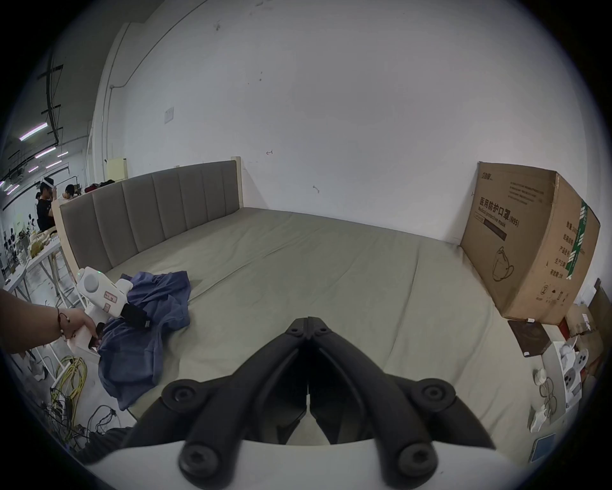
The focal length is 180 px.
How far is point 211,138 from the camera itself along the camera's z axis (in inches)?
47.54

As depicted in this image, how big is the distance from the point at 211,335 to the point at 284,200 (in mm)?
988

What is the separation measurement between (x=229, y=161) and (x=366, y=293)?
1163 millimetres

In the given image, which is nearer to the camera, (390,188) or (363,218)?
(390,188)

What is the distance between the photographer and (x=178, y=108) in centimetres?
119.3

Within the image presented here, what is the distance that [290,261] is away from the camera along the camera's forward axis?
626mm

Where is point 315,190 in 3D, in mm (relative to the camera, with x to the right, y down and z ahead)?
(59, -337, 1076)

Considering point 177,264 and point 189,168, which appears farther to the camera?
point 189,168

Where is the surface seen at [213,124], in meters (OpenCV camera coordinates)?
(-0.757, -0.985, 1.144)

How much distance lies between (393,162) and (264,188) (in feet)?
2.775

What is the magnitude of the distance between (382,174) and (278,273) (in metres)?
0.764

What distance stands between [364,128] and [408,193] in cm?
42.5

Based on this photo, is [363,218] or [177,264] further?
[363,218]

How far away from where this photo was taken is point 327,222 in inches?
40.11

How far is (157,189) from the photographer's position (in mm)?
669

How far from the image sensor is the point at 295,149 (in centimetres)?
101.4

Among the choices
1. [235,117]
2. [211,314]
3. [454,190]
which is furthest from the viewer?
[235,117]

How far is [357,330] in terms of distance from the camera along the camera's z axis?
14.52 inches

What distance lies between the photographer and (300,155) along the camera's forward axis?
1.019 meters

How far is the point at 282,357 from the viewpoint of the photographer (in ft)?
0.229

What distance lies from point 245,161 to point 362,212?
886 millimetres

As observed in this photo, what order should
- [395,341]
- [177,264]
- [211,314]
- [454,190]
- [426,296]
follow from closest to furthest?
[395,341] → [211,314] → [426,296] → [177,264] → [454,190]

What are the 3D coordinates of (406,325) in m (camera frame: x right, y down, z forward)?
(0.246, 0.197, 0.370)
